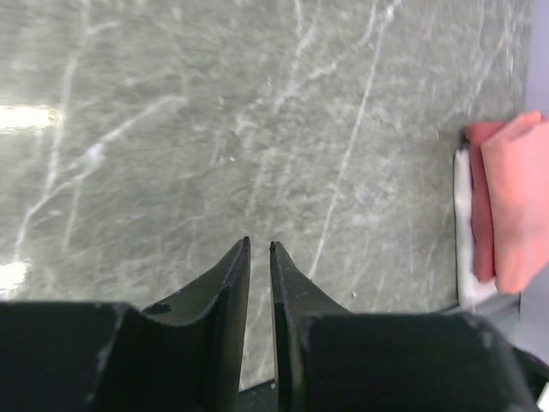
(1) The surface at x=398, y=243 — depth? Tell me briefly.
Solution: 0.476 m or so.
(2) what depth is the surface at x=247, y=95 at
Tell me briefly.
Solution: 0.334 m from the camera.
(3) distance camera the surface at x=32, y=15
Tell me briefly.
Solution: 0.242 m, roughly.
(4) How far is the surface at x=491, y=265 from me, looking through this camera? Tell me briefly.
Solution: Looks like 0.508 m.
